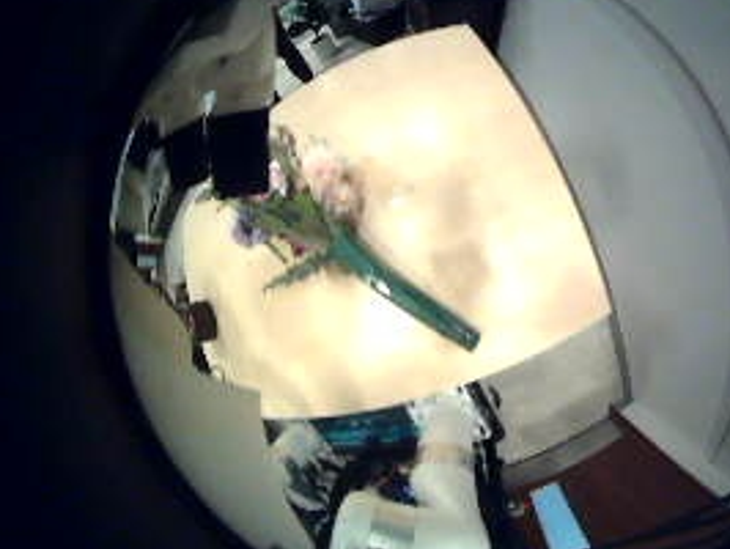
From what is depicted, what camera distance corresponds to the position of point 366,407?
41.3 centimetres

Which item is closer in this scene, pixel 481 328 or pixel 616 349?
pixel 481 328

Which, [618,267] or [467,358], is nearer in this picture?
[467,358]

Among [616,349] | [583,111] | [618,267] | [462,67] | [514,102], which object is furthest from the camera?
[616,349]

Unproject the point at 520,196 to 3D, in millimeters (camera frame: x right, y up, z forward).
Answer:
(235, 128, 248)

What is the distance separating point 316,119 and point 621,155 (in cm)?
93.3

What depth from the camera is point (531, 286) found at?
25.2 cm

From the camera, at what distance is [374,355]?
38.7 centimetres

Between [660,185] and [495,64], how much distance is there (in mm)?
614

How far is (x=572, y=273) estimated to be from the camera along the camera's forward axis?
21.5 centimetres

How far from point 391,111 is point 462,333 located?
0.43m

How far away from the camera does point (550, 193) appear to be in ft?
0.73

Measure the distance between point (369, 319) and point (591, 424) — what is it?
171.2cm

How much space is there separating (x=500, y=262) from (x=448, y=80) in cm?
37.9

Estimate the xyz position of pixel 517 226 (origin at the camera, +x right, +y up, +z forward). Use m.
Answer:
(0.231, 0.075, 0.255)

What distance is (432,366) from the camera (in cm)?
34.1

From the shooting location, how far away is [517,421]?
0.89 m

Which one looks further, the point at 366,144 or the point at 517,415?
the point at 517,415

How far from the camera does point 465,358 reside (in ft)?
1.03

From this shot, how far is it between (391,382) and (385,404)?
58 mm

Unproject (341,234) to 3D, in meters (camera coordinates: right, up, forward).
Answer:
(-0.038, 0.060, 0.342)

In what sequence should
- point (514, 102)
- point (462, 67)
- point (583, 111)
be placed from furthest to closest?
point (583, 111), point (462, 67), point (514, 102)

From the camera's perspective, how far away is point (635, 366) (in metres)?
0.39
